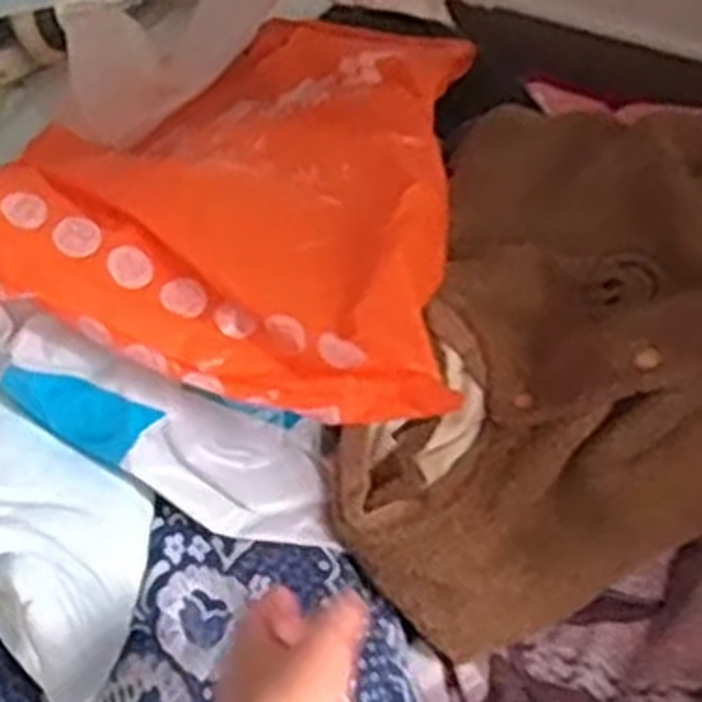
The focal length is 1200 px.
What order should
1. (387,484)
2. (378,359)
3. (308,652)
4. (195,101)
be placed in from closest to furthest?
(308,652), (378,359), (387,484), (195,101)

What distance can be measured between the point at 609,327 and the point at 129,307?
297 mm

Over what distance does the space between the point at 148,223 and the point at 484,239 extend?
22.0 centimetres

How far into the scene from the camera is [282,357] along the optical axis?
0.676 m

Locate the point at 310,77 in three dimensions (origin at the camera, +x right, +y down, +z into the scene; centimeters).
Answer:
(-3.0, -19.8, 89.1)

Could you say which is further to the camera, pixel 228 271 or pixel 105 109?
pixel 105 109

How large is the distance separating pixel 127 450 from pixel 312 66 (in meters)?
0.346

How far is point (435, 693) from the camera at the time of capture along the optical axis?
2.422ft

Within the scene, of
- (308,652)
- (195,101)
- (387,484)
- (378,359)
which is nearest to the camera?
(308,652)

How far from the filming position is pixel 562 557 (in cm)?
73.5

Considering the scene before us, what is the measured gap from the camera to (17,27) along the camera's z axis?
0.982m

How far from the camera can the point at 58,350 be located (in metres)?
0.704

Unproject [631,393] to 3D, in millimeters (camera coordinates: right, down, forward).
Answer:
(164, 25, 731)

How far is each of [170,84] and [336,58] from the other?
0.491 feet

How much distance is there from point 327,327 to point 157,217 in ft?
0.407

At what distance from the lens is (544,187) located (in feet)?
2.583

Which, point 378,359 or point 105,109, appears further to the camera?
point 105,109

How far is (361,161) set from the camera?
759 millimetres

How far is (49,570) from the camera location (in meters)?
0.656

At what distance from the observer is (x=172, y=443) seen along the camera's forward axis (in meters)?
0.732

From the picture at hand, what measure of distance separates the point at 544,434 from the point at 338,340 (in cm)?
15.5

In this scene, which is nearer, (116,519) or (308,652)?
(308,652)

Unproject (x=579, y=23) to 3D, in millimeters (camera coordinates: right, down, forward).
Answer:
(189, -274, 1054)
